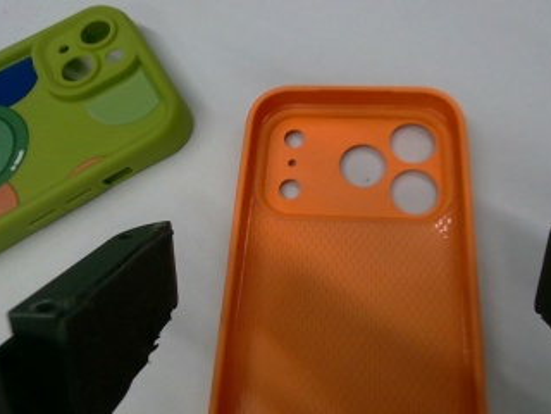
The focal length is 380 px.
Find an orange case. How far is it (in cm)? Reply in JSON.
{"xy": [350, 328], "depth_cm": 11.5}
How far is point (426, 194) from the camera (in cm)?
13.0
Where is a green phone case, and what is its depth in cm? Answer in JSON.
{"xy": [71, 111], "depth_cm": 14.0}
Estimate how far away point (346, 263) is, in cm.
12.1
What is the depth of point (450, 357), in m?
0.11
